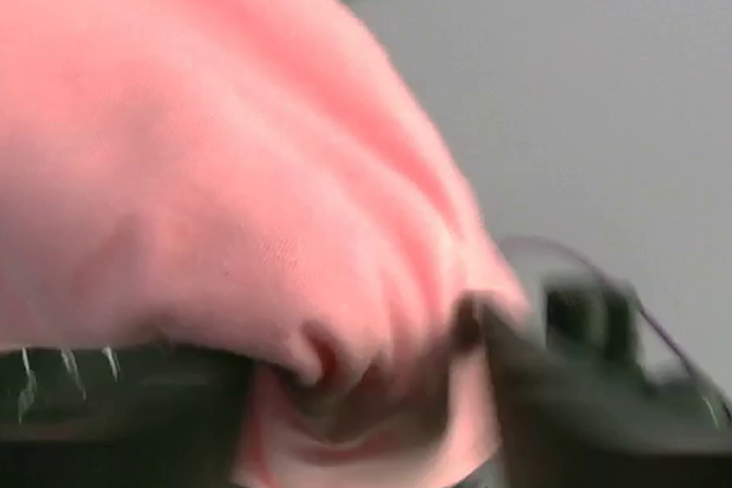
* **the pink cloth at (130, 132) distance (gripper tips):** 6.7cm
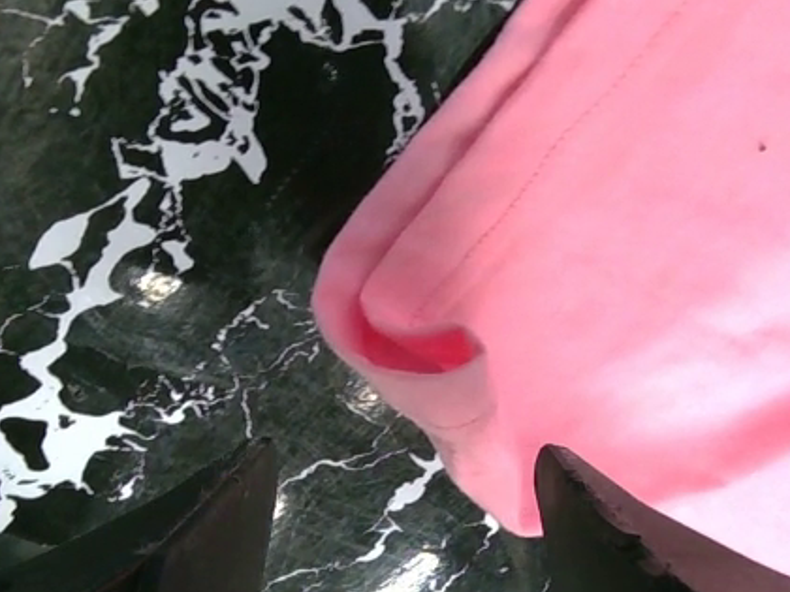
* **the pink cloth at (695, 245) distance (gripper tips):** 9.4cm
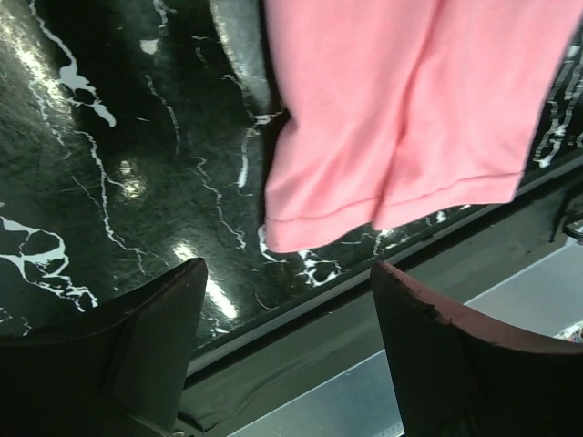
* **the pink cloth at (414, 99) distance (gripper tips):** 11.3cm
